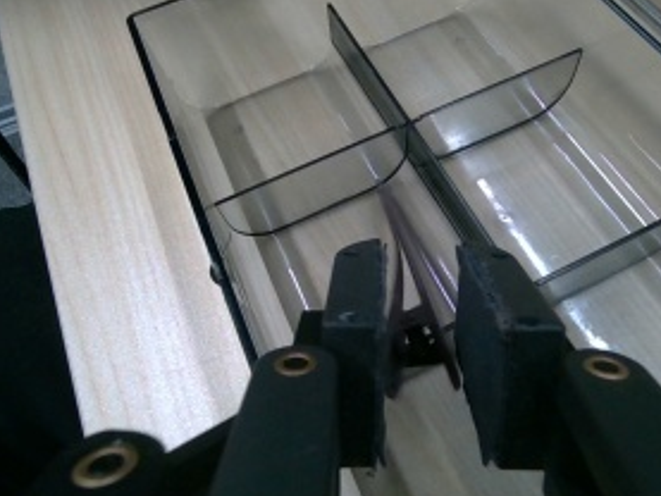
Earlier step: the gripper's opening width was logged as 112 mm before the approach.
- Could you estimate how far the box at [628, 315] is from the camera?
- 5.4 in
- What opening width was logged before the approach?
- The logged opening width was 112 mm.
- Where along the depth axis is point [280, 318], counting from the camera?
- 6.0 in
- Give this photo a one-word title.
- Organizer
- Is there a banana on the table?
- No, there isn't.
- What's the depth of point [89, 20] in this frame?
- 9.0 in
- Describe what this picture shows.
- Two black gripper fingers reach down over a clear divided plastic tray with dark edges, which sits on a light wooden surface.
